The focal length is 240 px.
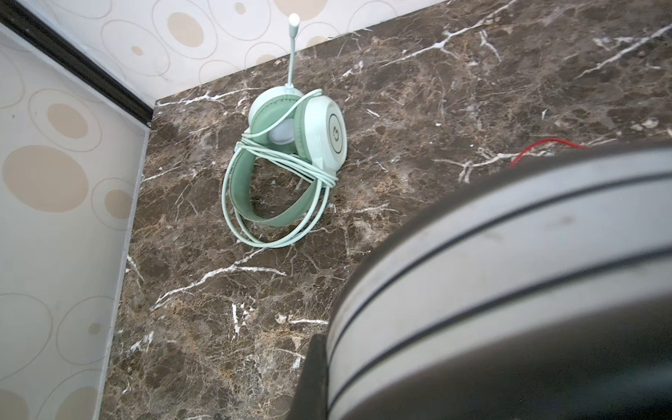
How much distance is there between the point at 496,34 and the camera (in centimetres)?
39.8

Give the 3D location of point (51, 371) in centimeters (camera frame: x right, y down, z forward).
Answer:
(-43.1, 22.8, 35.8)

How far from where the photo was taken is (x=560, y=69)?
13.94 inches

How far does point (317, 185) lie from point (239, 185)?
140 mm

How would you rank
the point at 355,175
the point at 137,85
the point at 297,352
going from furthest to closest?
the point at 137,85 → the point at 355,175 → the point at 297,352

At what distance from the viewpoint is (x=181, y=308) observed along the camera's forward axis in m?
0.37

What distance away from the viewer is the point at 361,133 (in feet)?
1.31

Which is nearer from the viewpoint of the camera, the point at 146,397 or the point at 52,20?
the point at 146,397

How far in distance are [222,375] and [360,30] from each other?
590 millimetres

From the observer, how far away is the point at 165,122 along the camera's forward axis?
0.52 m

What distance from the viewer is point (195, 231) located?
0.41m

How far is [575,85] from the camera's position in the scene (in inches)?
13.44

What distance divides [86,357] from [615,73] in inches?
35.42

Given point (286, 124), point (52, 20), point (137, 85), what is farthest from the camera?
point (137, 85)

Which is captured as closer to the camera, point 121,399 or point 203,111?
point 121,399

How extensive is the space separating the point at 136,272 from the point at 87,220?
14.0cm

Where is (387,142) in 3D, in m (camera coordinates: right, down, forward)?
(0.080, -0.098, 0.381)

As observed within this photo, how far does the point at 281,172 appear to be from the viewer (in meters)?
0.41

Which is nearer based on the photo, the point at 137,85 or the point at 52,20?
the point at 52,20

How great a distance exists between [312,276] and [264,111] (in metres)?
0.22

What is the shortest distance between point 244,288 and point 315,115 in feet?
0.83

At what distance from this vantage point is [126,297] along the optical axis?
0.40 meters

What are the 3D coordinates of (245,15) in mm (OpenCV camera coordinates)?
(-163, -327, 435)
